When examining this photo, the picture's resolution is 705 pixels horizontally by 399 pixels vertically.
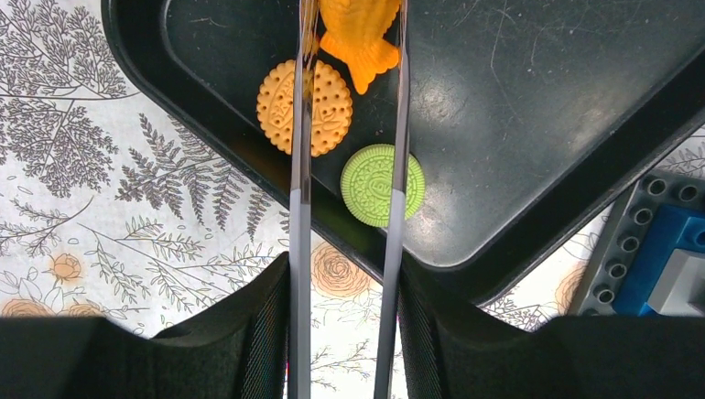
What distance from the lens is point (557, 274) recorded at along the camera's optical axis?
0.226 meters

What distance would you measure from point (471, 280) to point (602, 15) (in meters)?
0.146

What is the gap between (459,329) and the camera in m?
0.075

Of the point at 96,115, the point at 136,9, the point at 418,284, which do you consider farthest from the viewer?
the point at 96,115

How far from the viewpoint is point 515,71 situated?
0.635ft

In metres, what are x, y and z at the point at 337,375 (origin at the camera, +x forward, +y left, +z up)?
(0.258, 0.010, -0.117)

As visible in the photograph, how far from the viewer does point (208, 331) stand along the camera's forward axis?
0.238 feet

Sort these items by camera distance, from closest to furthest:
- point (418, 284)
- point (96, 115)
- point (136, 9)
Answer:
point (418, 284), point (136, 9), point (96, 115)

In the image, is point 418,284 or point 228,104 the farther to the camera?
point 228,104

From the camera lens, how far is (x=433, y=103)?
20.1cm

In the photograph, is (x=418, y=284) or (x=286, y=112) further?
(x=286, y=112)

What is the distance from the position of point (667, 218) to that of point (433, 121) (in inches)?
4.93

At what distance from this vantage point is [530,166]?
20.7cm

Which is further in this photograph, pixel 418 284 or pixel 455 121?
pixel 455 121

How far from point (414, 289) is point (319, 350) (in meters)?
0.171

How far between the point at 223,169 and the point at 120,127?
6.1 cm

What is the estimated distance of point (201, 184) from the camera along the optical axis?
8.77 inches

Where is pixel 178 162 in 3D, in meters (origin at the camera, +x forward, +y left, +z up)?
(0.220, 0.097, 0.021)

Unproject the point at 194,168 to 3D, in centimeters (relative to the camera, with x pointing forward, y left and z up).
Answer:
(22.0, 8.8, 1.7)

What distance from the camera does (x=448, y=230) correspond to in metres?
0.221

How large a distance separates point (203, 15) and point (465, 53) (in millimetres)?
130

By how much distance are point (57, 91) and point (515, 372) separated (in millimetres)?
257

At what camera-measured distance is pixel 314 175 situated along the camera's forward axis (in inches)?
8.45
